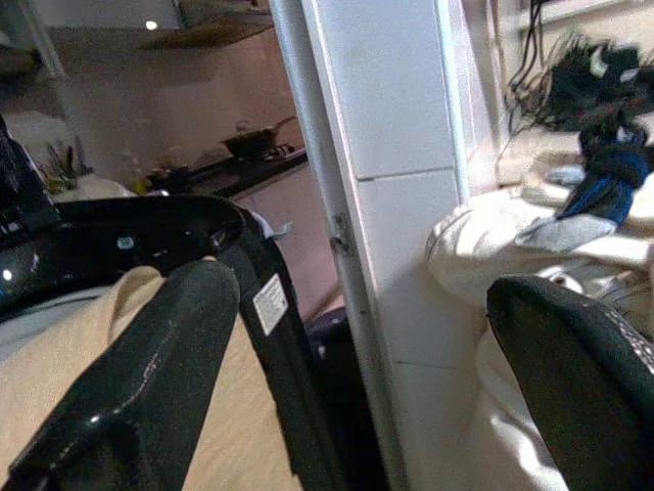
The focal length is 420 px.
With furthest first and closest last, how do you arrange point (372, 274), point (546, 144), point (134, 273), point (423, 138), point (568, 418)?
point (546, 144) > point (372, 274) > point (423, 138) > point (134, 273) > point (568, 418)

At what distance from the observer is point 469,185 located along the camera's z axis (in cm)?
47.5

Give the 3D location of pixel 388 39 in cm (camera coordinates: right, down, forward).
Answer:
(5.8, -20.8, 42.1)

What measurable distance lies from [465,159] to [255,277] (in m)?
0.267

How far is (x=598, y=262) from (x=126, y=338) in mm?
316

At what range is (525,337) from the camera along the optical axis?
0.088 meters

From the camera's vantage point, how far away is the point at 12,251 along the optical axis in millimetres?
567

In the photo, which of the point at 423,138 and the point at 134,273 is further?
the point at 423,138

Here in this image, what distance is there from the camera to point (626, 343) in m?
0.065

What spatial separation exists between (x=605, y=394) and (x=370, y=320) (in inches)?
20.64

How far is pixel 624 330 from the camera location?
67 mm

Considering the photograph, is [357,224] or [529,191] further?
[357,224]

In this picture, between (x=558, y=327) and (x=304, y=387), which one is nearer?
(x=558, y=327)

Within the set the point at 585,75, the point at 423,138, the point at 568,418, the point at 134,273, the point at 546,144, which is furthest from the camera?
the point at 585,75

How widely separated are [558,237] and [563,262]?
0.061 feet

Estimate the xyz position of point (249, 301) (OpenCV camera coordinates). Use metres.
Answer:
(-0.086, 0.059, 0.438)

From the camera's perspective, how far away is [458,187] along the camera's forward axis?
463 mm

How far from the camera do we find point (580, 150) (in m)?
0.401

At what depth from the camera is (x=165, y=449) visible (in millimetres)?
65

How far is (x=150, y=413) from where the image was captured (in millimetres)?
60

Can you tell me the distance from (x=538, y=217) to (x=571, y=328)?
332 millimetres

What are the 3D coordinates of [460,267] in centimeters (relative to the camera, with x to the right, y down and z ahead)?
(11.8, 2.1, 38.2)

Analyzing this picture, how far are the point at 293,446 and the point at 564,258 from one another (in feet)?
1.134
